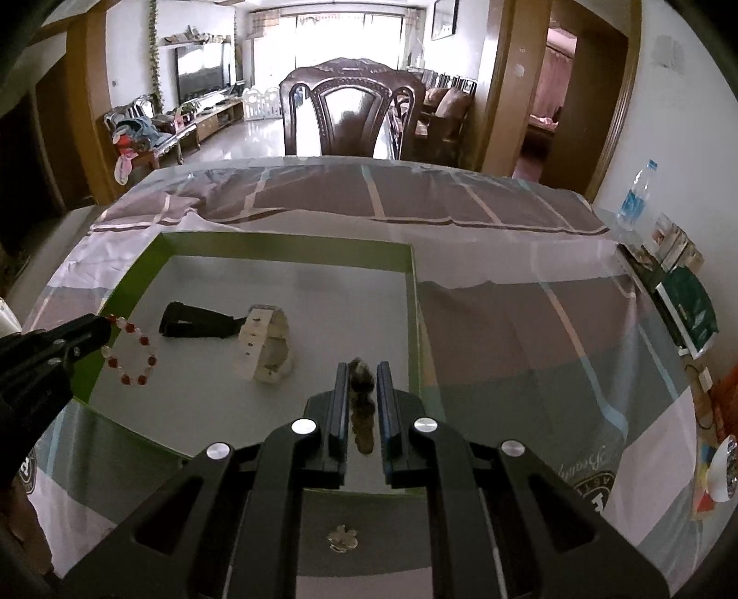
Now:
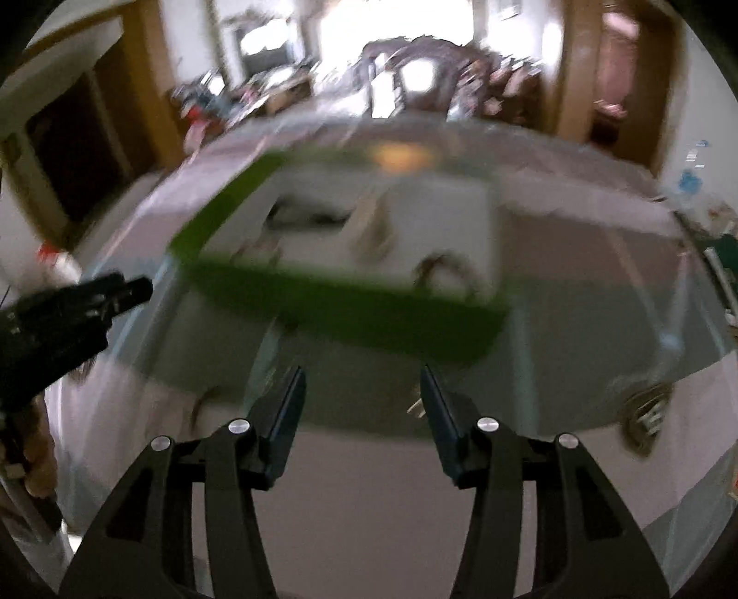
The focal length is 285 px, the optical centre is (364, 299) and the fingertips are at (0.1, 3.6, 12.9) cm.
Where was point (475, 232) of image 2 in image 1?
[392, 334]
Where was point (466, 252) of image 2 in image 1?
[382, 361]
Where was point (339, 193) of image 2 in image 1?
[240, 284]
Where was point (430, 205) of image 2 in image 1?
[340, 298]
